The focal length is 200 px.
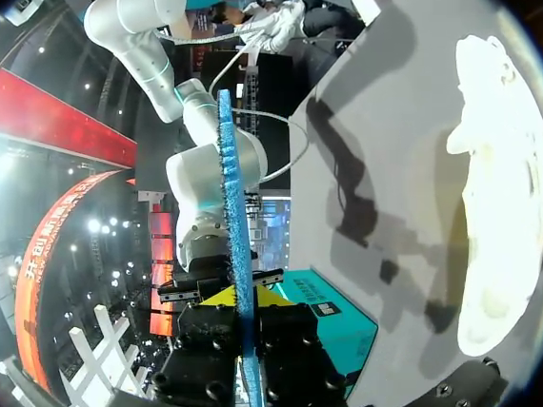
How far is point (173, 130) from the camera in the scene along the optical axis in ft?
6.95

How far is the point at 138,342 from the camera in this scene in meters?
4.25

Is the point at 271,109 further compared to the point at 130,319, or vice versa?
the point at 130,319

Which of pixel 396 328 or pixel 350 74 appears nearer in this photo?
pixel 396 328

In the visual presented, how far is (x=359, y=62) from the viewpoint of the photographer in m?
0.34

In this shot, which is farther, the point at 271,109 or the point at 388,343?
the point at 271,109

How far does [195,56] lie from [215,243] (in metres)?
5.21

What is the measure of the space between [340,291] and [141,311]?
6986mm

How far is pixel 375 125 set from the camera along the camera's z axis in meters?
0.33

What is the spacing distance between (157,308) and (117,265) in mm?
2021

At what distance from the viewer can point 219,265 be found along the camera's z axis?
0.651 ft

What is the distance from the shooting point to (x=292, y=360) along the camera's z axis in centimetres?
5.6

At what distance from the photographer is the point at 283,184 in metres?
2.44

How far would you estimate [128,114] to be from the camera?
13.332 ft

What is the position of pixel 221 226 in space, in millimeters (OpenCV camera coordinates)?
(-74, 35, 292)

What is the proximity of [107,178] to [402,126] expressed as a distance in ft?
18.12

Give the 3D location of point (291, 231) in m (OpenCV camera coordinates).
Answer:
(0.091, 0.123, 0.884)
